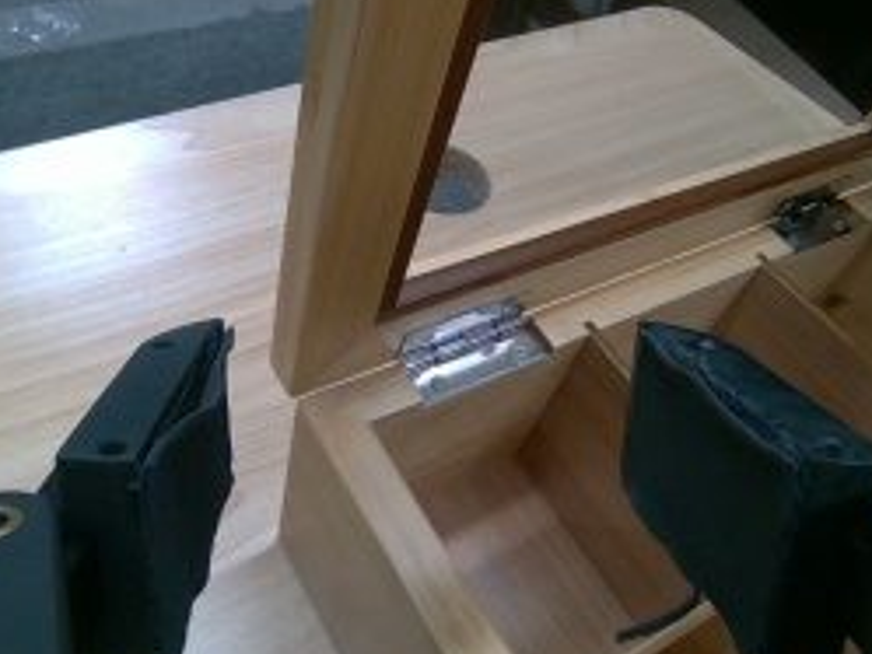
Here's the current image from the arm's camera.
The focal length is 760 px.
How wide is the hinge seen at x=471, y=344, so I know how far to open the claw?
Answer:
1.6 centimeters
